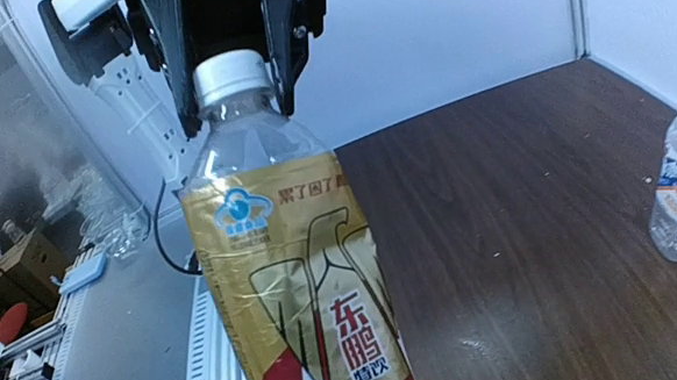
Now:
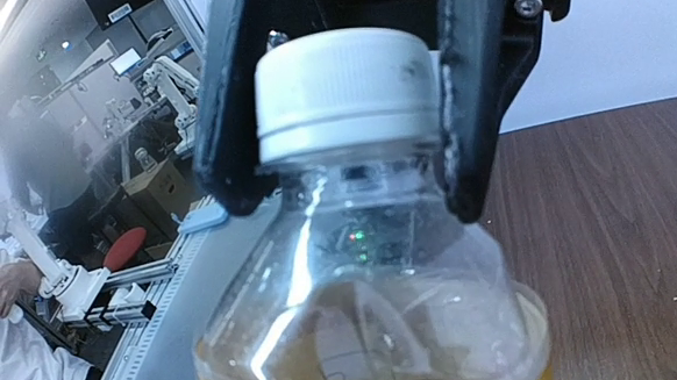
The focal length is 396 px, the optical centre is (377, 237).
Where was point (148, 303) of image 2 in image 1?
[46, 365]
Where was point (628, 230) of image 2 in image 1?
[448, 209]
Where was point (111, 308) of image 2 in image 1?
[12, 379]
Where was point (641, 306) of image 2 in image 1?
[466, 267]
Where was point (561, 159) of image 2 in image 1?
[385, 162]
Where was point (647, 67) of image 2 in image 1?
[459, 68]
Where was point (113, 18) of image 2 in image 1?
out of view
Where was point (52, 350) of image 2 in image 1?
out of view
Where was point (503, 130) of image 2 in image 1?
[334, 147]
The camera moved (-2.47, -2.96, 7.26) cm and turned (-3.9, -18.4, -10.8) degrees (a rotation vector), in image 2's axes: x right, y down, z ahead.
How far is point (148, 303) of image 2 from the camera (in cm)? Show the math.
Same point in image 1: (46, 365)
Lens distortion: too large to triangulate
Depth ≈ 65.0 cm
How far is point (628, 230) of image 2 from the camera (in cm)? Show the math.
Same point in image 1: (448, 209)
Lens distortion: too large to triangulate
Depth ≈ 38.1 cm
